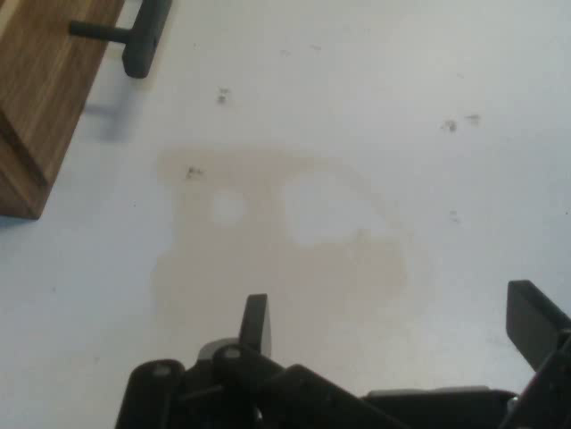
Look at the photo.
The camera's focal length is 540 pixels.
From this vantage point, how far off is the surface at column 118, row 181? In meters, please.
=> ~0.378 meters
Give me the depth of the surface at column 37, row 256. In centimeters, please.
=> ~34.8 centimeters
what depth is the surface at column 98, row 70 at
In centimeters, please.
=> ~42.5 centimeters
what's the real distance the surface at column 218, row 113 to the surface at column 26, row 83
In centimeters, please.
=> ~13.6 centimeters
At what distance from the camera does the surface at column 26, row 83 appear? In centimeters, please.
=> ~32.1 centimeters
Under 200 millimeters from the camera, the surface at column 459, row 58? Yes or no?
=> no
